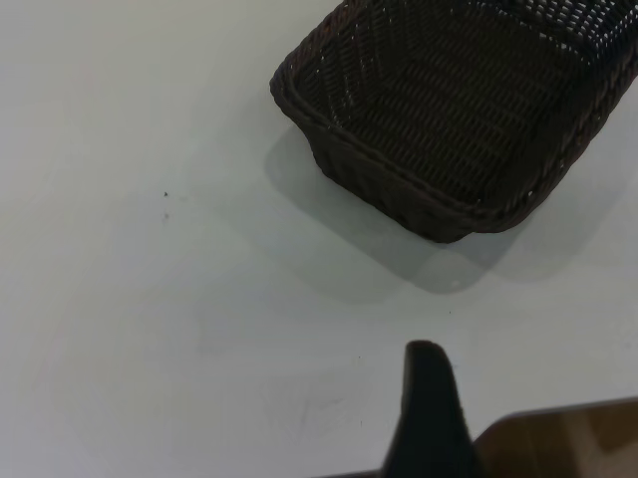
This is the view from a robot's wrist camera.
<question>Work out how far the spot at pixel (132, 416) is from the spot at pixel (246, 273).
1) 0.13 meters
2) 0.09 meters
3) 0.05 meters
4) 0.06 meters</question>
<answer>1</answer>
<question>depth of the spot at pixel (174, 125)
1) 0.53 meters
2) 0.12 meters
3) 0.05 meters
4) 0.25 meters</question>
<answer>1</answer>
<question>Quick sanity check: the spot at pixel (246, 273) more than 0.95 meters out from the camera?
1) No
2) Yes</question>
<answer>1</answer>
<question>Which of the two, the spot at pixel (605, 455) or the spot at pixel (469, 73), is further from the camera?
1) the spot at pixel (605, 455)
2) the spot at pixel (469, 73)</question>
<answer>2</answer>
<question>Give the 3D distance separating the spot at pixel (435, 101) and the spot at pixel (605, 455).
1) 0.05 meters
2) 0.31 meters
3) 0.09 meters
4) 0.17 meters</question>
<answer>2</answer>
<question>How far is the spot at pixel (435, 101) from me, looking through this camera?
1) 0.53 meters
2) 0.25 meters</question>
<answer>1</answer>
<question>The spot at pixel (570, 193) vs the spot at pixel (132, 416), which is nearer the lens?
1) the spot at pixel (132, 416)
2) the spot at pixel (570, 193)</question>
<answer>1</answer>
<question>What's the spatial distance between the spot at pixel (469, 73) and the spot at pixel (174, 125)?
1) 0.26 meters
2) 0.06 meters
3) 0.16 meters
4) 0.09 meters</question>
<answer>1</answer>
